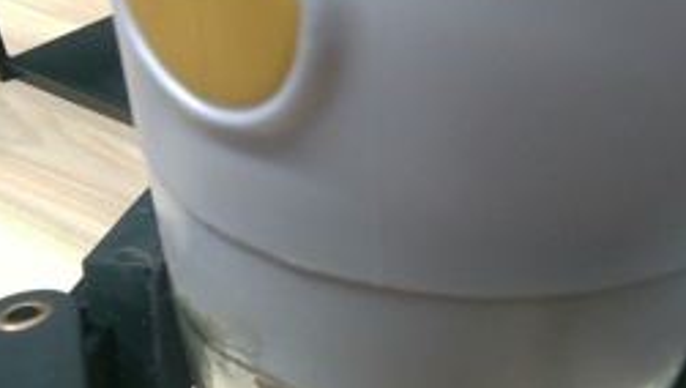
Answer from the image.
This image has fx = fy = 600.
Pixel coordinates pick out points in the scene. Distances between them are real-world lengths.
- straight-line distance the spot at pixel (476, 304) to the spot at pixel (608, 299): 12 mm
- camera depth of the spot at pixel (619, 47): 39 mm
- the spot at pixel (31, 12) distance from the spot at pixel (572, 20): 535 mm
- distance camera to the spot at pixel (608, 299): 54 mm
